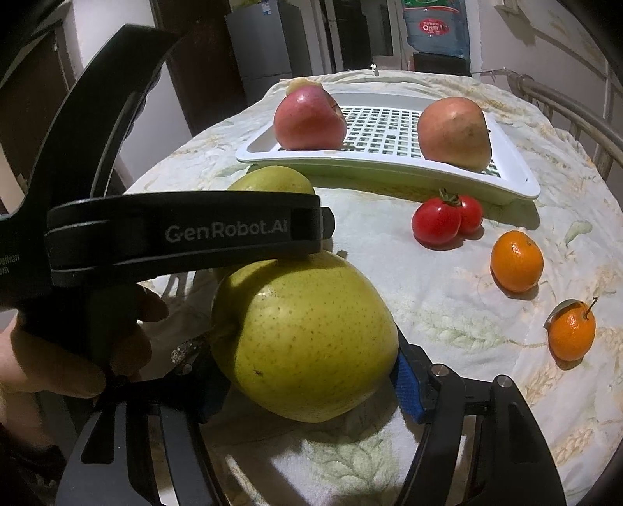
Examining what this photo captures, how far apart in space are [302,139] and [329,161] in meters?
0.035

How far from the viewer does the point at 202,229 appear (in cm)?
5.3

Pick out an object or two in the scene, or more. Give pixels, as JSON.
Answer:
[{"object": "grey refrigerator", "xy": [258, 46]}]

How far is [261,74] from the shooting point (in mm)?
1577

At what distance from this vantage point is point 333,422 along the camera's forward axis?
0.092 m

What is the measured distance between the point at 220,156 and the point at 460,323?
336mm

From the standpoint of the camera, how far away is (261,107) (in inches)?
19.33

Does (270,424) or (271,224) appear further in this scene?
(270,424)

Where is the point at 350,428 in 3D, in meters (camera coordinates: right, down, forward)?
(0.019, 0.078, 0.089)

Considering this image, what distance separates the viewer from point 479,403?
55 millimetres

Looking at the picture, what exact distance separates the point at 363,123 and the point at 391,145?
7.6cm

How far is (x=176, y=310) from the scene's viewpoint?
147 millimetres

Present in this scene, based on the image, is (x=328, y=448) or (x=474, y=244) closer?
(x=328, y=448)

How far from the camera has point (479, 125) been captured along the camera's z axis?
13.1 centimetres

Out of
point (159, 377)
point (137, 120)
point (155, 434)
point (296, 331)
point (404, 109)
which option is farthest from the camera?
point (137, 120)

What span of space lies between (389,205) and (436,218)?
5.1cm

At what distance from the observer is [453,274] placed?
133 mm

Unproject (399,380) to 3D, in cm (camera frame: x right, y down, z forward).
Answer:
(3.6, 4.8, 8.2)
